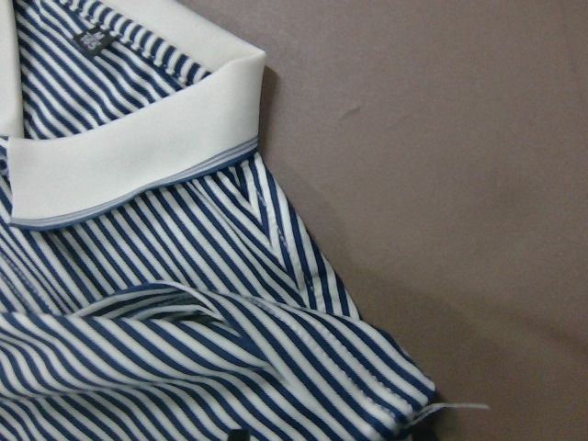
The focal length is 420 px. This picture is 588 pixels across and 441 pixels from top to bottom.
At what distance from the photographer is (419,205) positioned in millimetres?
166

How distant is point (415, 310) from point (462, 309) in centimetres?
1.7

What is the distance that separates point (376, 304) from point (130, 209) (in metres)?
0.11

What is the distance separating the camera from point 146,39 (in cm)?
18.8

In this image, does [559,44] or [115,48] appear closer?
[559,44]

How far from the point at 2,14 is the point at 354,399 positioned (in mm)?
242

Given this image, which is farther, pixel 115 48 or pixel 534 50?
pixel 115 48

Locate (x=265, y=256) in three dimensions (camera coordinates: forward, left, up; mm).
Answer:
(169, 12, -15)

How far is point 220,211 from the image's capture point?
17.6cm

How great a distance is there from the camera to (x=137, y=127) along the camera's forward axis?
0.19 m

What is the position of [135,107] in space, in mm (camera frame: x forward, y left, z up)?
(193, 72, 51)

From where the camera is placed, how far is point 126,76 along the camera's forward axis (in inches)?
7.59

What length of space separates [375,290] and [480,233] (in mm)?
45

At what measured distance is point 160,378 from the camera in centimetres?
16.1

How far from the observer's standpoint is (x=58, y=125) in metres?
0.20

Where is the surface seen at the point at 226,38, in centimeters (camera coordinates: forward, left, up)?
(18.2, 2.9, 7.8)

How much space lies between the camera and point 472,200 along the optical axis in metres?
0.16

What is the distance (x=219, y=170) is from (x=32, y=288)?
10.3 cm

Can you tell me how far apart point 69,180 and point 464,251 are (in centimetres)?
17.0

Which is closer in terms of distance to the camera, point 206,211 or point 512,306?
point 512,306

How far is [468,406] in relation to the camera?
0.16 meters
